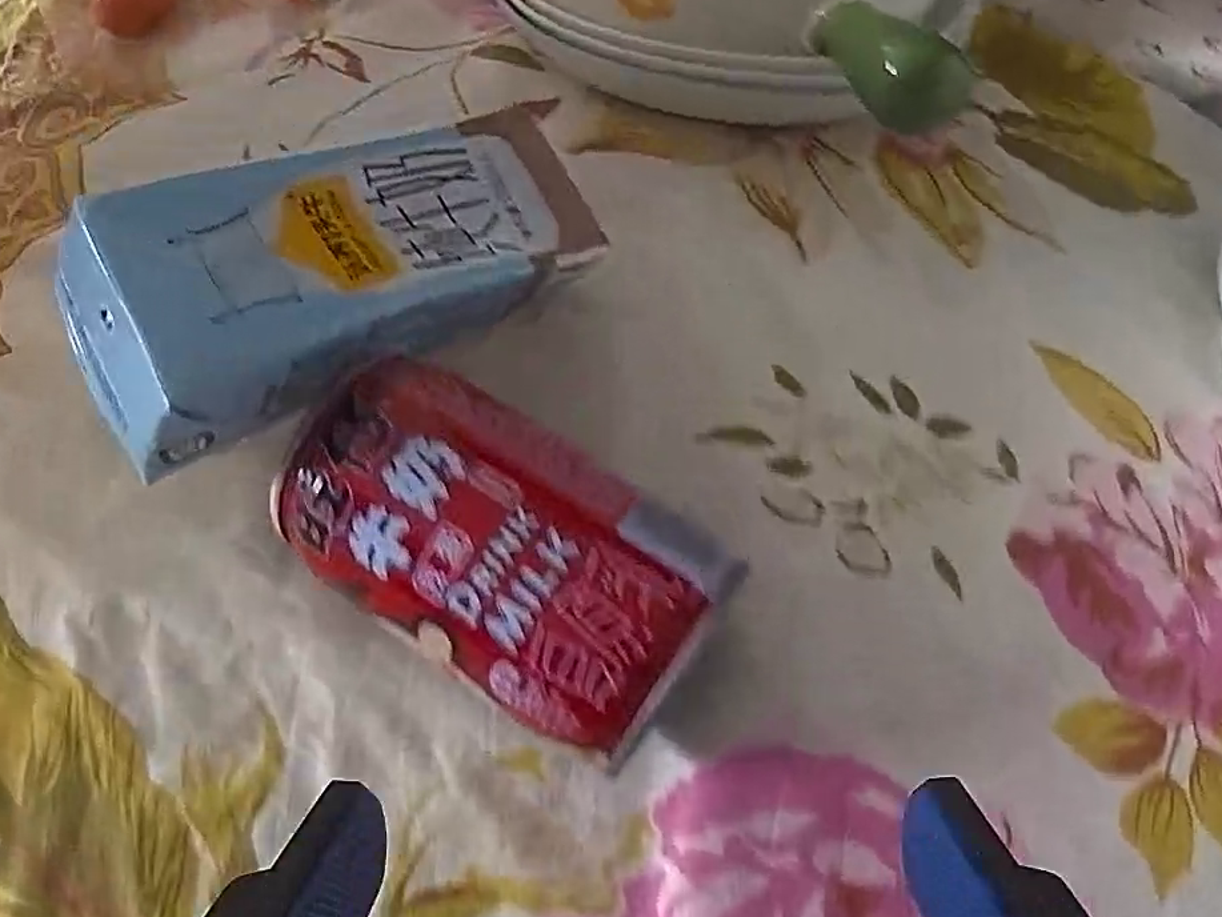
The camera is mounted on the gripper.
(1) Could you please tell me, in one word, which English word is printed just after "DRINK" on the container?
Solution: Milk
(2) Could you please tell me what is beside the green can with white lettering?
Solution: The can is red, not green.
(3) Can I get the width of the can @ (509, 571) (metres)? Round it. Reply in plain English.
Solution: Around 0.04 m across.
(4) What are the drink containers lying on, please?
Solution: A floral tablecloth
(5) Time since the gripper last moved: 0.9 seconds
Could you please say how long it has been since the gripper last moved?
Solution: 0.9 seconds
